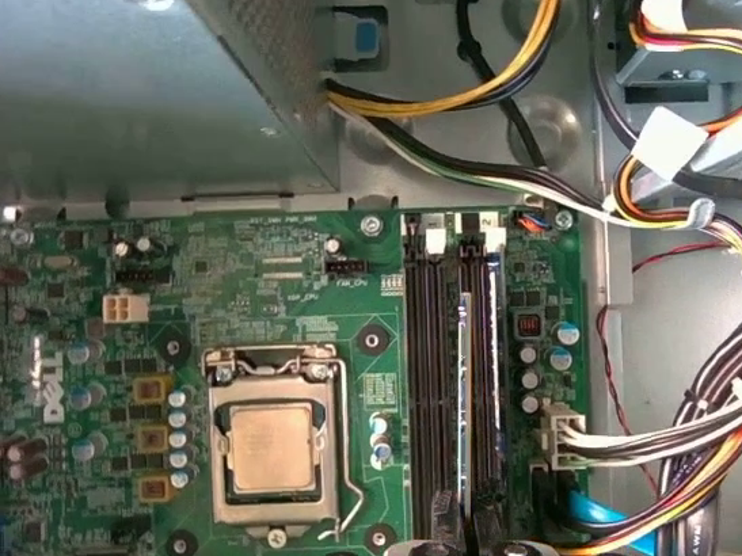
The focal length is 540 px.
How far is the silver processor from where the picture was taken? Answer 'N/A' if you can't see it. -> approximately 20.0 centimetres
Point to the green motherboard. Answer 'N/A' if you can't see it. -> (204, 297)
